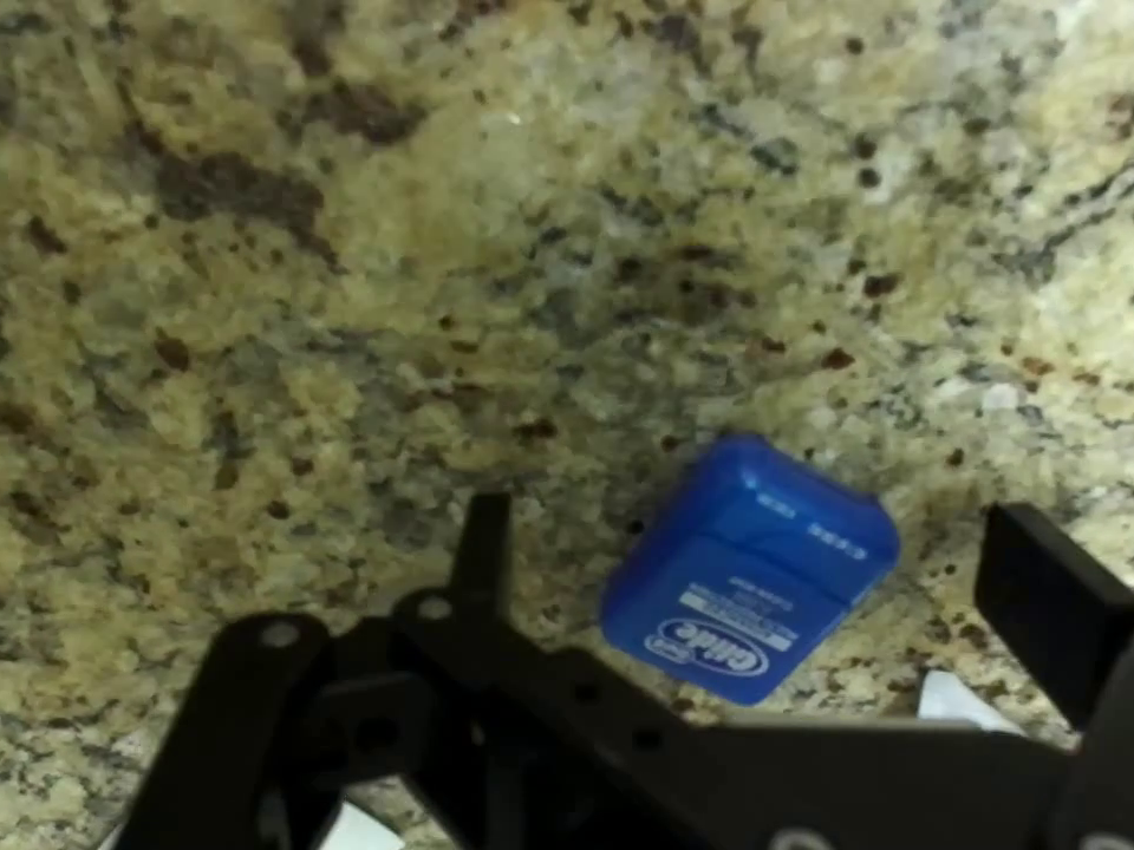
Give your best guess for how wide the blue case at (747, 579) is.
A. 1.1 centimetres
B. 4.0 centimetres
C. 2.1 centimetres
B
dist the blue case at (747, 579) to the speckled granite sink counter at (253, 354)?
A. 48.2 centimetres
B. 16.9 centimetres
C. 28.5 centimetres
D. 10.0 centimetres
D
